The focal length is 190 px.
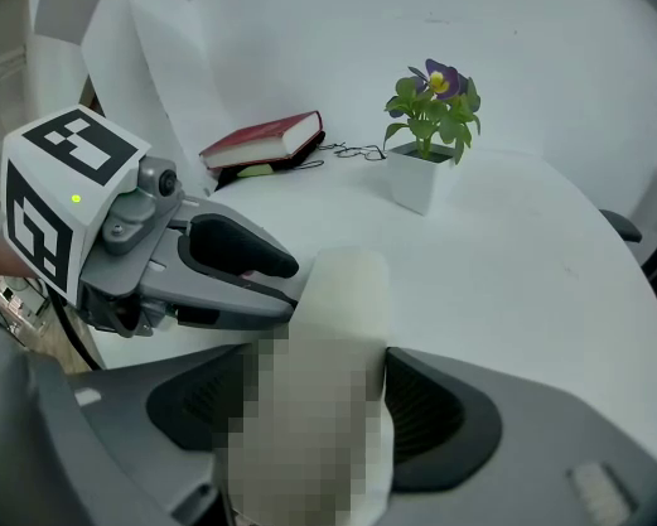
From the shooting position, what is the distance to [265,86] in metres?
0.35

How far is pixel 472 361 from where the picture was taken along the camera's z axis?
100 mm

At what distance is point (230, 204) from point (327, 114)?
0.31 metres

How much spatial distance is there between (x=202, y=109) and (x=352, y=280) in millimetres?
587

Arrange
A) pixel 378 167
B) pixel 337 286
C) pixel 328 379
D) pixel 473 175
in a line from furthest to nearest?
pixel 378 167
pixel 473 175
pixel 337 286
pixel 328 379

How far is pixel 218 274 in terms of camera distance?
4.00 inches

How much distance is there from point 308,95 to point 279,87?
7.8cm

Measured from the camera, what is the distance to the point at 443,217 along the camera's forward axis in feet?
0.65

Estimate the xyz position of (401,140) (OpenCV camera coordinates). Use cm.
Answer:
(17.5, -28.6, 38.7)

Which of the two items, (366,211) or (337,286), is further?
(366,211)

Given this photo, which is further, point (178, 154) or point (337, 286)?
point (178, 154)

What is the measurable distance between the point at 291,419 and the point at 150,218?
0.12m

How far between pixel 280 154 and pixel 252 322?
325 mm

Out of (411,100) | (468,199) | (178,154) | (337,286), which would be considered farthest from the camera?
(178,154)

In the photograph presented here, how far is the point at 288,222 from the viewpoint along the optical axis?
244 mm

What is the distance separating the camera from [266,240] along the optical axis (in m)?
0.16

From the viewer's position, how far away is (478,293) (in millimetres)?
130

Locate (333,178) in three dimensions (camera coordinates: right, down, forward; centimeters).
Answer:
(1.0, -14.9, 31.7)

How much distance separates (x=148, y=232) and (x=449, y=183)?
25.8cm

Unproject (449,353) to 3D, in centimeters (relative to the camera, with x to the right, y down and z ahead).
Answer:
(8.0, 6.0, 10.8)

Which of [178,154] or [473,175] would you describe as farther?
[178,154]

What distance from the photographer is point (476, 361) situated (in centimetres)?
9.9

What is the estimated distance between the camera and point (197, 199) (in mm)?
133
